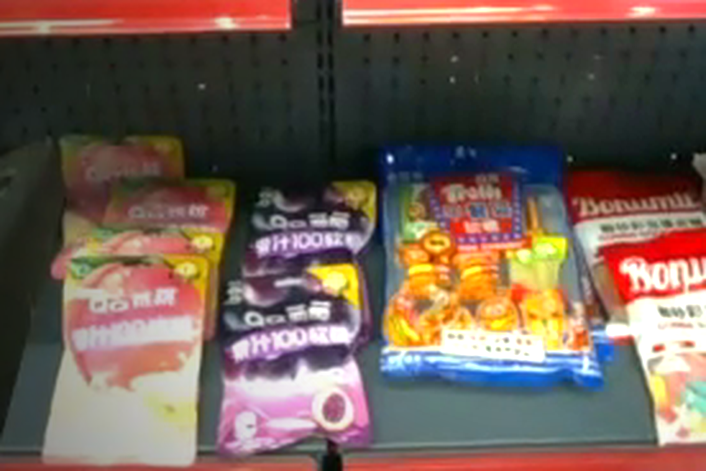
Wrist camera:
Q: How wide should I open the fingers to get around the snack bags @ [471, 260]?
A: 15.6 centimeters
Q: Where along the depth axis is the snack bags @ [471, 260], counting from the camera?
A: 67.0 centimeters
